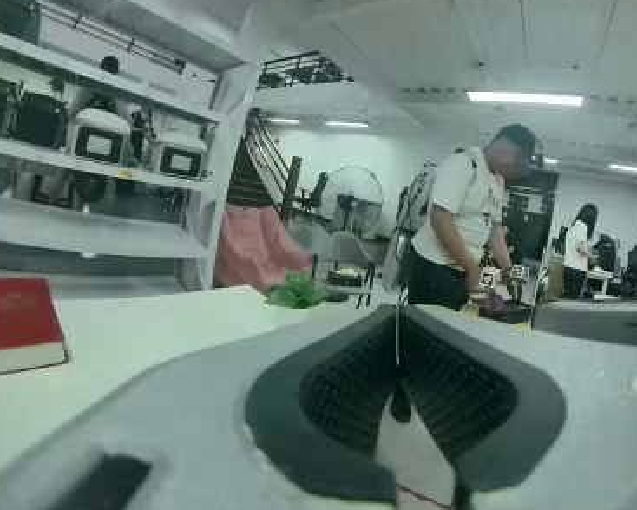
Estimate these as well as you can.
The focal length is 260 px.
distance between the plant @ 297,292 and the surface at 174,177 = 3.9 feet.
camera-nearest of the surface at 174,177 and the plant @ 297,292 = The plant @ 297,292.
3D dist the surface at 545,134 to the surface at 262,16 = 15.7 feet.
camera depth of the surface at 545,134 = 10.2 feet.
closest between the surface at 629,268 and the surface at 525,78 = The surface at 525,78.
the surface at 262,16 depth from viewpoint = 5.8 feet.
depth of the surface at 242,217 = 7.6 feet.
